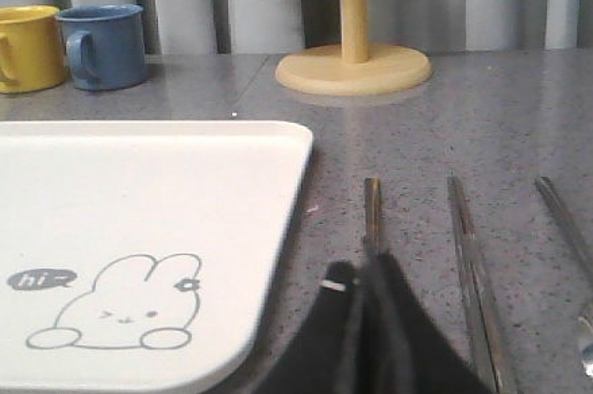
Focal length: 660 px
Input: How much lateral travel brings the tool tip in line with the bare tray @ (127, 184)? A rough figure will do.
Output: 0.14 m left
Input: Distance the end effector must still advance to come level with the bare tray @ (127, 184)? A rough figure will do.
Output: 0.28 m
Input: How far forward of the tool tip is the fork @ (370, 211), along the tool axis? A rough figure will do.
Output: 0.23 m
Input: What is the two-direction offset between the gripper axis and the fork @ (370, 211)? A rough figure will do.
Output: 0.01 m right and 0.10 m down
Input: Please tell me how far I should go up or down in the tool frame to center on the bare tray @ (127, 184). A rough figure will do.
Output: 0.11 m down
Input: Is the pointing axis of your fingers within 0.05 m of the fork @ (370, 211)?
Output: no
